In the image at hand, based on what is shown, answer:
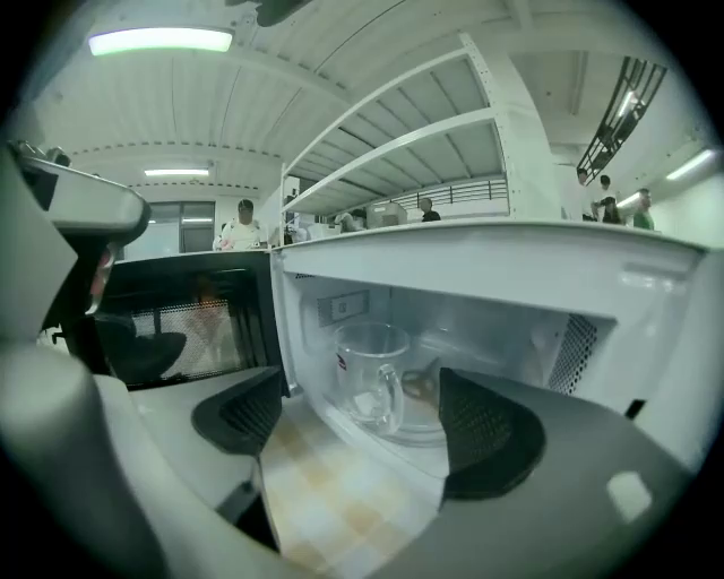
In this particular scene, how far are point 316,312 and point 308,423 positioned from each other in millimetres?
178

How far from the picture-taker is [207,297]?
17.5 centimetres

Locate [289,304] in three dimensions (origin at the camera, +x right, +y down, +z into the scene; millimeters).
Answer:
(-99, 25, 225)

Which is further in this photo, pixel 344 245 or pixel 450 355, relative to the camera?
pixel 450 355

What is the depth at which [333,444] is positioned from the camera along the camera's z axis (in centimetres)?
17.2

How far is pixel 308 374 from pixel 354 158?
1749mm

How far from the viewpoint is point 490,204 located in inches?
150.08

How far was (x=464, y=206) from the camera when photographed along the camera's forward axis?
436.4cm

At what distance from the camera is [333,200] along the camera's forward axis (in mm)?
1433

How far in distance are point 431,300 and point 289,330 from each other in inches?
10.93

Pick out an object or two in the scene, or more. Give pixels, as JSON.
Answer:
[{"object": "pale checked bench", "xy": [329, 497]}, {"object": "glass turntable", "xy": [407, 430]}]

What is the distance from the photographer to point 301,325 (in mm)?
245

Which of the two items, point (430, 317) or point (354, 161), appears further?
point (354, 161)

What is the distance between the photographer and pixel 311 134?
2.02 meters

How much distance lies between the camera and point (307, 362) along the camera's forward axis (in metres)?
0.26

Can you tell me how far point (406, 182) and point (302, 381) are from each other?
128.3 cm

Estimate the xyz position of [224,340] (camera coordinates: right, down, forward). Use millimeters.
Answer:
(-191, 76, 197)

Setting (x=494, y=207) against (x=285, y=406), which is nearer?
(x=285, y=406)
